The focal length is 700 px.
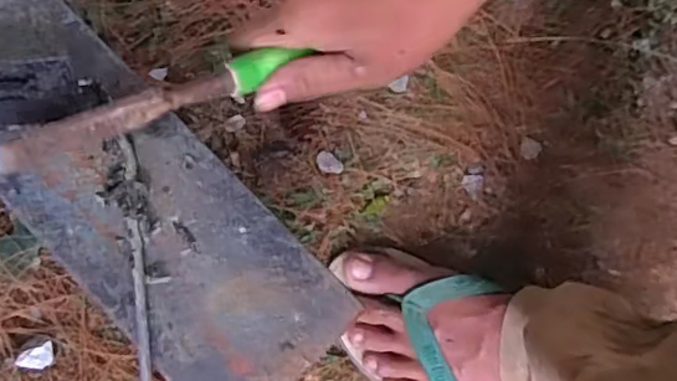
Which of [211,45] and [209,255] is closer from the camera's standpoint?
[209,255]

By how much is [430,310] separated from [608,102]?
266 mm

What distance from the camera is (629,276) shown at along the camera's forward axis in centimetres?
62.0

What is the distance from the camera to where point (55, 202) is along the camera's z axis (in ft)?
1.15

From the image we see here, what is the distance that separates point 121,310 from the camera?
1.125 ft

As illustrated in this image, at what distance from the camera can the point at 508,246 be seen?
0.60 metres

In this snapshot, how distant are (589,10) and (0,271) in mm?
557

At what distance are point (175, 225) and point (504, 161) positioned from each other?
1.142 ft

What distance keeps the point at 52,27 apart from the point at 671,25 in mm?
558

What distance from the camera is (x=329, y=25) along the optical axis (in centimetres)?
37.0

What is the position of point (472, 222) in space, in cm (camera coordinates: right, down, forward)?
(10.8, 2.7, 60.6)

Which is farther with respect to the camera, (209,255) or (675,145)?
(675,145)

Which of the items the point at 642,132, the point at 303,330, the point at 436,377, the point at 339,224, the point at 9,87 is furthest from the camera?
the point at 642,132

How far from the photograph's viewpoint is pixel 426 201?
60.5cm

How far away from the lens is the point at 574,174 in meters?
0.63

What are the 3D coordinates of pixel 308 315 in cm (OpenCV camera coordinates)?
(-1.7, 6.5, 36.2)

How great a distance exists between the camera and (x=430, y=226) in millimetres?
600

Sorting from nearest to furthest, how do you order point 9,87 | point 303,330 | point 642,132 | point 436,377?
point 9,87, point 303,330, point 436,377, point 642,132

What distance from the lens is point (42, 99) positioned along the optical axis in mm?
329

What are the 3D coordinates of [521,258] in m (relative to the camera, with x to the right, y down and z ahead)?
(0.145, 0.056, 0.602)

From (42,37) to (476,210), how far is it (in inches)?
14.95

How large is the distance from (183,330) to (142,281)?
0.108ft

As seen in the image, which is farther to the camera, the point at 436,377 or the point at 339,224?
the point at 339,224
